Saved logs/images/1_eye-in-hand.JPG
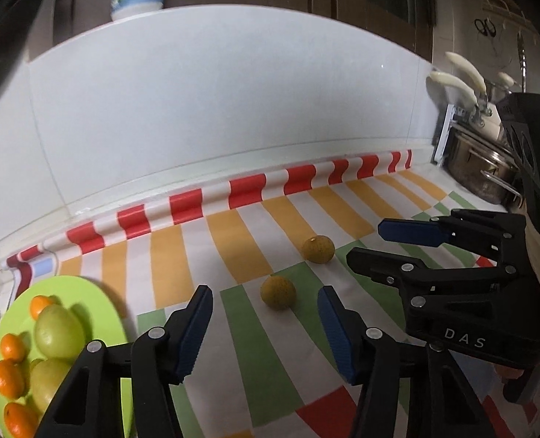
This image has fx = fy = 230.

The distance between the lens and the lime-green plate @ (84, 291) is 14.9 centimetres.
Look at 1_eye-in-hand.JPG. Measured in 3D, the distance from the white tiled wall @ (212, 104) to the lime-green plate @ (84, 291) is 23.0 centimetres.
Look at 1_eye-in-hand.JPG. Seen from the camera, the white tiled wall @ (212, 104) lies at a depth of 21.6 centimetres.
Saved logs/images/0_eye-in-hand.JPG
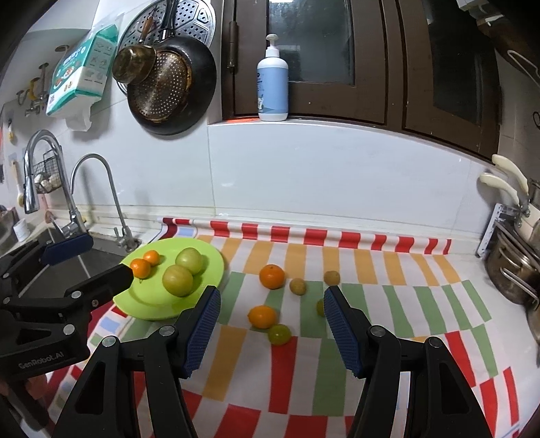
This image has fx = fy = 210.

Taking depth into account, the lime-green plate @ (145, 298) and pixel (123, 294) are 4.4 centimetres apart.
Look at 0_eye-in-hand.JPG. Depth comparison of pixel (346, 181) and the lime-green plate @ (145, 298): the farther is pixel (346, 181).
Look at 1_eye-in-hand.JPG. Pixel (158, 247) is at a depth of 22.2 centimetres.
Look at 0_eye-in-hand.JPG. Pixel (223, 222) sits 45.6 centimetres from the camera.
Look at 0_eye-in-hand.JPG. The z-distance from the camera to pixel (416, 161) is 34.2 centimetres.
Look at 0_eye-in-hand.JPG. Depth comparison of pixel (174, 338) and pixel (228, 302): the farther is pixel (228, 302).
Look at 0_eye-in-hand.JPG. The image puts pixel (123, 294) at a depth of 27.9 centimetres.
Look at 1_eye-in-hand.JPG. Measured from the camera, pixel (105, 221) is 20.2 centimetres away.
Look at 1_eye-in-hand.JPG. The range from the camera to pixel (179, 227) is 24.7 centimetres.
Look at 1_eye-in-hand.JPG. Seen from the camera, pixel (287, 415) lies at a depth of 10.3 centimetres.
